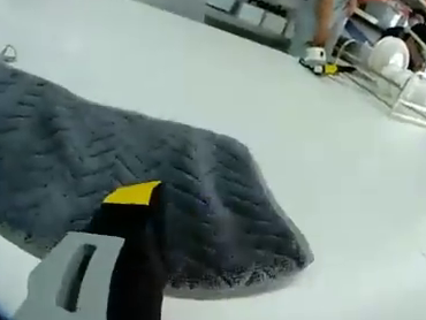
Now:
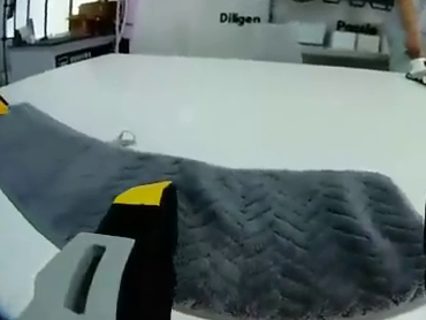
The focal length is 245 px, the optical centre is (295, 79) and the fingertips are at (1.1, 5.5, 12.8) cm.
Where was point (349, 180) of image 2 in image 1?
[199, 138]
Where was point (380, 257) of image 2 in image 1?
[215, 226]
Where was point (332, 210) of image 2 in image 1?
[175, 164]
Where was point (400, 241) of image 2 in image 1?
[242, 214]
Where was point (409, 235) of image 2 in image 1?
[252, 209]
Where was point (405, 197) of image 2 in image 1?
[257, 169]
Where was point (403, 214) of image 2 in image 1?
[249, 186]
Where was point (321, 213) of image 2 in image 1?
[164, 165]
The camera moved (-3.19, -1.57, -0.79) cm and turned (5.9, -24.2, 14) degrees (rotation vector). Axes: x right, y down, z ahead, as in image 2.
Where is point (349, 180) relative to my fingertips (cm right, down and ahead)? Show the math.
Same point in image 1: (199, 138)
Lens distortion: too large to triangulate
Depth ~ 23.8 cm
Right of the camera ~ 5.7 cm
Down from the camera ~ 10.7 cm
From the fingertips = (right, down, depth) - fingertips = (5.7, 10.7, 23.8) - (1.1, 5.5, 12.8) = (4.6, 5.2, 11.0) cm
Would the fingertips close on that exact spot? no
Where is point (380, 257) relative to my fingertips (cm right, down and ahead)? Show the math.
Same point in image 1: (215, 226)
Lens distortion: too large to triangulate
Depth ~ 13.9 cm
Right of the camera ~ 6.4 cm
Down from the camera ~ 13.3 cm
From the fingertips = (right, down, depth) - fingertips = (6.4, 13.3, 13.9) - (1.1, 5.5, 12.8) = (5.3, 7.8, 1.1) cm
Would the fingertips close on that exact spot? no
